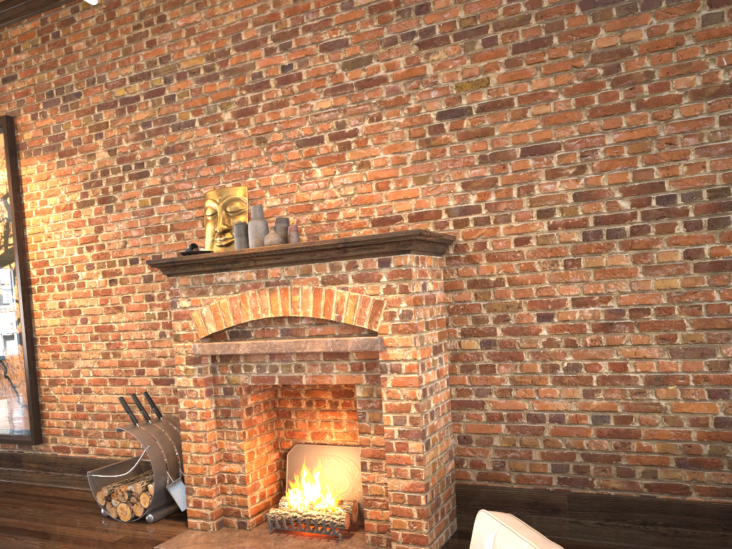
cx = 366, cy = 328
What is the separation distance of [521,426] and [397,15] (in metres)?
2.74

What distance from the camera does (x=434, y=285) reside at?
392 cm

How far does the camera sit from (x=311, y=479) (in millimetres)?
4268

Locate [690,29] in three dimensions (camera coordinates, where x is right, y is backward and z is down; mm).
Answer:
(1730, -3383, -1596)

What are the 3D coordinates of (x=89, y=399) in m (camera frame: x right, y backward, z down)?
(-2.43, -5.58, 0.62)

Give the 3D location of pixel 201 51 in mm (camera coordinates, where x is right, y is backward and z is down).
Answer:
(-1245, -4792, -2093)

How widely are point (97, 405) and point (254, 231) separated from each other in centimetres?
237

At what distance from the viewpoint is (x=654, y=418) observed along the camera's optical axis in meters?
3.59

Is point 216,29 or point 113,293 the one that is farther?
point 113,293

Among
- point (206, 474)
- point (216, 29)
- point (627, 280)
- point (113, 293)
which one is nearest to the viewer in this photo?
point (627, 280)

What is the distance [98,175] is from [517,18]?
11.7 feet

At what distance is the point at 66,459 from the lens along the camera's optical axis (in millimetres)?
5744

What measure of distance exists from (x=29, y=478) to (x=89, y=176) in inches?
114

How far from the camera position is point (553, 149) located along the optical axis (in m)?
3.73

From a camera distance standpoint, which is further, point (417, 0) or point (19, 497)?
point (19, 497)

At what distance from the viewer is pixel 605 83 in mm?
3584

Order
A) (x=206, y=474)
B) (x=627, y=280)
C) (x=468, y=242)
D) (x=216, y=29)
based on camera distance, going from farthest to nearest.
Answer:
(x=216, y=29)
(x=206, y=474)
(x=468, y=242)
(x=627, y=280)

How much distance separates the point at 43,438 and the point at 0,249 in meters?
1.81

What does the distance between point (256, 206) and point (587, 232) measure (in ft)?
7.21

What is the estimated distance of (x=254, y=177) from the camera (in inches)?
184

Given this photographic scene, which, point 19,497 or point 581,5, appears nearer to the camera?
point 581,5

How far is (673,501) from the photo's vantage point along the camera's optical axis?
3.57 m

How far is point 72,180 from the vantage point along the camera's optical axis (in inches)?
216
